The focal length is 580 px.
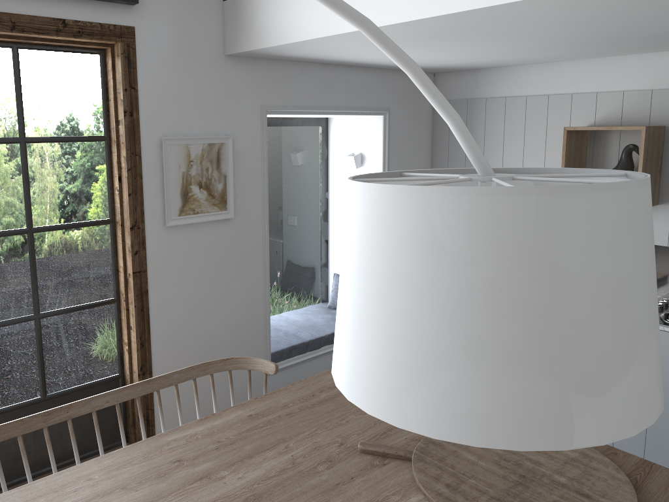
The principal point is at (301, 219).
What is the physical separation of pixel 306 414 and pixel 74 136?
5.91 feet

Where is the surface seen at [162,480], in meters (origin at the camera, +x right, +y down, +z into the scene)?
(-0.40, 0.75, 1.66)

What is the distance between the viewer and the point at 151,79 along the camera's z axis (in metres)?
2.95

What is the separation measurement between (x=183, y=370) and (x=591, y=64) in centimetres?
301

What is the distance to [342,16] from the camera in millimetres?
776

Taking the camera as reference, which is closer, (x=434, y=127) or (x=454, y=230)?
(x=454, y=230)

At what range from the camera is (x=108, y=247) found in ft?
10.0

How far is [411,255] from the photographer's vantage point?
0.67 metres

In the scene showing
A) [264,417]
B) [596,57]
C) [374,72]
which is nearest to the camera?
[264,417]

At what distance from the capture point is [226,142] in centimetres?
326

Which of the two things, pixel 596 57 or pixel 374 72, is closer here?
pixel 596 57

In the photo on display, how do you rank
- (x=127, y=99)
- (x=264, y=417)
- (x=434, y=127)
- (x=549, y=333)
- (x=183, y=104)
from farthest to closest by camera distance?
(x=434, y=127) > (x=183, y=104) > (x=127, y=99) > (x=264, y=417) > (x=549, y=333)

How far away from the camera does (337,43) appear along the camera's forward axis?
9.21 feet

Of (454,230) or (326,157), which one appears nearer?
(454,230)

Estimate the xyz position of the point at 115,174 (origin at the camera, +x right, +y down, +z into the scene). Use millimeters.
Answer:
(-964, -237, 2992)

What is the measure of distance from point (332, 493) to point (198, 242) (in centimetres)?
189

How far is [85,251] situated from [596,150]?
10.0 feet

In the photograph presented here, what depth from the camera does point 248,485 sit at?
1633mm

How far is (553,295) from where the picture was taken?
625mm

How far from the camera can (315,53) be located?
3198 millimetres

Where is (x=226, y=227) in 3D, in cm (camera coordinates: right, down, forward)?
(-43, 4, 335)

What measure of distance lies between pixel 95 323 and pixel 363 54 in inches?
81.4

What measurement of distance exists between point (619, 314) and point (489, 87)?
12.3ft
